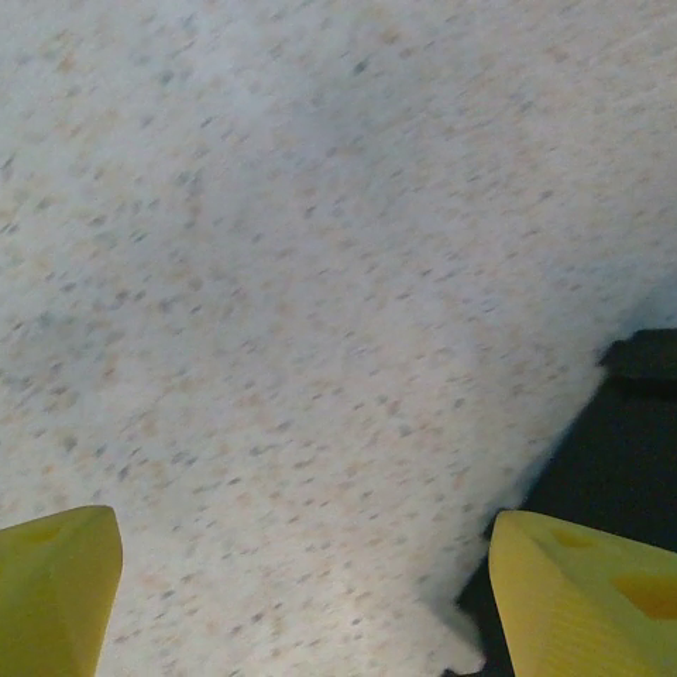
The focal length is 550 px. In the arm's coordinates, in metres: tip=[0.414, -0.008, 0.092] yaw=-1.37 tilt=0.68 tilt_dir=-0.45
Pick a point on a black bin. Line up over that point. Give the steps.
Black bin: pixel (672, 423)
Spot straight below the gripper: (187, 464)
Offset right in the image ≈ 0.163 m
Offset up in the image ≈ 0.010 m
Image right, in the arm's axes = (cos(yaw), sin(yaw)) = (cos(-1.37), sin(-1.37)) = (0.199, -0.980)
Image up, in the arm's axes = (-sin(yaw), cos(yaw)) = (0.980, 0.199)
Move = offset right · image right + offset up · image up = 0.163 · (0.199, -0.980) + 0.010 · (0.980, 0.199) = (0.042, -0.158) m
Target = tip + move = (0.414, -0.008) + (0.042, -0.158) = (0.456, -0.166) m
Distance to move = √(0.042² + (-0.158)²) = 0.163 m
Already lined up (within 0.02 m)? 0.163 ≥ 0.02, so no
